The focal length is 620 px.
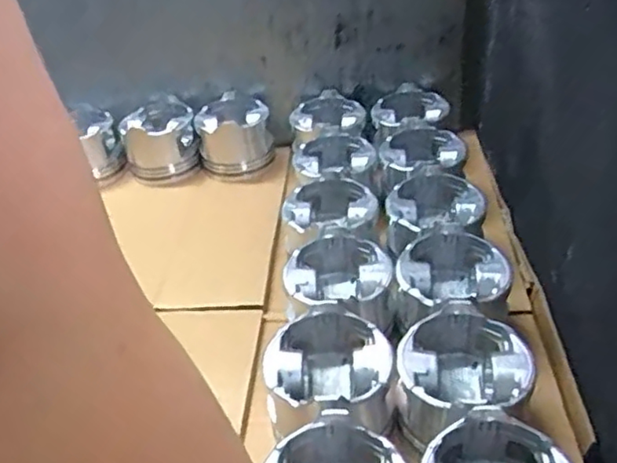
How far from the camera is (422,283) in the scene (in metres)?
0.557

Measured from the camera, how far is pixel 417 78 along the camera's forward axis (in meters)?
0.881

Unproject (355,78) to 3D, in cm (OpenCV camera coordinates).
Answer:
(6.7, -22.1, 89.1)

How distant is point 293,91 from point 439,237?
0.381 meters

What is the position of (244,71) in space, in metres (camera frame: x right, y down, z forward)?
(-0.092, -0.230, 0.889)

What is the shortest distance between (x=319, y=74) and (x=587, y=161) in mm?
380

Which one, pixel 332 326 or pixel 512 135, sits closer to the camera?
pixel 332 326

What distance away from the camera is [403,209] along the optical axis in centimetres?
65.2

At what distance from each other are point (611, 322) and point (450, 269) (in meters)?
0.314

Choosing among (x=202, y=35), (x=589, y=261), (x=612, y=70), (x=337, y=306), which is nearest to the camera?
(x=337, y=306)

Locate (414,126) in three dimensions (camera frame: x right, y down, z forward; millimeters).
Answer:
(135, -133, 787)

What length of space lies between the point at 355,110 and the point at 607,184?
34.2cm

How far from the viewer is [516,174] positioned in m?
0.813

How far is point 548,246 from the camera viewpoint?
0.824 metres

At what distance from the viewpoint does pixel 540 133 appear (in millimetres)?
751

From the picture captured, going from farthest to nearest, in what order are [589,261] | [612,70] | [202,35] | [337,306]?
1. [202,35]
2. [589,261]
3. [612,70]
4. [337,306]

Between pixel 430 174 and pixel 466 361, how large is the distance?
244 mm

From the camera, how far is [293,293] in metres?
0.564

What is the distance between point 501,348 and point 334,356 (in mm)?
141

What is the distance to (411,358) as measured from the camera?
0.476m

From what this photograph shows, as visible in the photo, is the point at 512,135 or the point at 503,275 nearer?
the point at 503,275

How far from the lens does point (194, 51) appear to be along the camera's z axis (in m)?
0.881

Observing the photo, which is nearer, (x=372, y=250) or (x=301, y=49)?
(x=372, y=250)
